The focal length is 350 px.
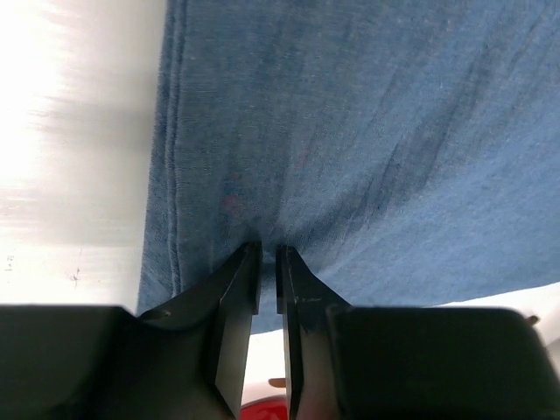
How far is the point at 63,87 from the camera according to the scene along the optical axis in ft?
0.268

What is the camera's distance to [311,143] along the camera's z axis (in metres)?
0.111

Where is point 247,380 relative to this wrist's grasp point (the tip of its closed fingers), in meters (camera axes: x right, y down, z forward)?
(-0.018, 0.108, 0.106)

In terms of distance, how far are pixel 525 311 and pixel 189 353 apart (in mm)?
450

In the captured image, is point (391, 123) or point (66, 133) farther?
point (391, 123)

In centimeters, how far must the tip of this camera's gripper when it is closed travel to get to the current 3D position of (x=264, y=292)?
2.5

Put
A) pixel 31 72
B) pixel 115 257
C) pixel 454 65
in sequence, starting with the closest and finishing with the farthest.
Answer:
1. pixel 31 72
2. pixel 454 65
3. pixel 115 257

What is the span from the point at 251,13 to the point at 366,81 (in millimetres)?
38

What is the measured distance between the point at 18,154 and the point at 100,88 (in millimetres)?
29

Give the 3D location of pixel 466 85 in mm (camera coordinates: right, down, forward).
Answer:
(61, -42, 112)

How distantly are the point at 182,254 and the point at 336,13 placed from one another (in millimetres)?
89

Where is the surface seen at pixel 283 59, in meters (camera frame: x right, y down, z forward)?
(0.001, -0.041, 0.091)

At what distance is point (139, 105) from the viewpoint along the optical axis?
8.9cm

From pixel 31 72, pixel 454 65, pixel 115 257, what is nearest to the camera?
pixel 31 72

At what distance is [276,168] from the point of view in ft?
0.373

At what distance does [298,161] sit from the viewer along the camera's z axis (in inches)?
4.49

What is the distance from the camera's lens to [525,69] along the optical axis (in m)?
0.114

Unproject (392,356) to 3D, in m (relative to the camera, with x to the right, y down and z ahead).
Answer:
(0.010, 0.013, 0.031)

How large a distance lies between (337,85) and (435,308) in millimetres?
80

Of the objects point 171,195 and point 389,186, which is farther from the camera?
point 389,186

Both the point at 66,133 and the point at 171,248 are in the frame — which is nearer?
the point at 66,133

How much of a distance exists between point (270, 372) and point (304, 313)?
0.689 feet

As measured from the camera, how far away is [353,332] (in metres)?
0.033

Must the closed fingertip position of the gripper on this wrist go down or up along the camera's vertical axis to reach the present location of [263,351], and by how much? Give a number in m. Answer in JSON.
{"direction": "down", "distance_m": 0.075}

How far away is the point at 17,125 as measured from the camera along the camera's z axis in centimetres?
8.4

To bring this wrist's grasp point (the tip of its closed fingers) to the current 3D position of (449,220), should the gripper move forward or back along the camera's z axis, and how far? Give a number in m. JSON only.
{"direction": "forward", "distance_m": 0.024}

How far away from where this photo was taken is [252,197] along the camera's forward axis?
0.119 meters
